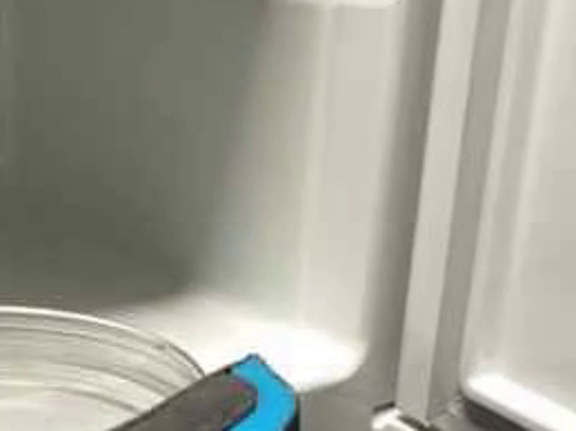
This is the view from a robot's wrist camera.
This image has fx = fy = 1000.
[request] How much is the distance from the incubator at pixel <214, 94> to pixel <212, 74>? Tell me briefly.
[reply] Just about 8 millimeters.
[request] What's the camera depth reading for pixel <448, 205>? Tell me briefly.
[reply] I'd estimate 327 millimeters.
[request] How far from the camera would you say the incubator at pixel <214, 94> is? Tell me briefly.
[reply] 409 millimeters or so.
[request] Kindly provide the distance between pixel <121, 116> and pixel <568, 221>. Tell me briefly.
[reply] Roughly 244 millimeters.
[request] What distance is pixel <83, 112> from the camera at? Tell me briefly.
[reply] I'd say 495 millimeters.
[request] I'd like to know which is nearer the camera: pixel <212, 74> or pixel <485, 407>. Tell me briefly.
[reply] That would be pixel <485, 407>.
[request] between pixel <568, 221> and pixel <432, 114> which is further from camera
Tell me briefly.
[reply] I think pixel <432, 114>.
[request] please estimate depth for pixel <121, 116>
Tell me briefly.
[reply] Depth: 468 millimeters.
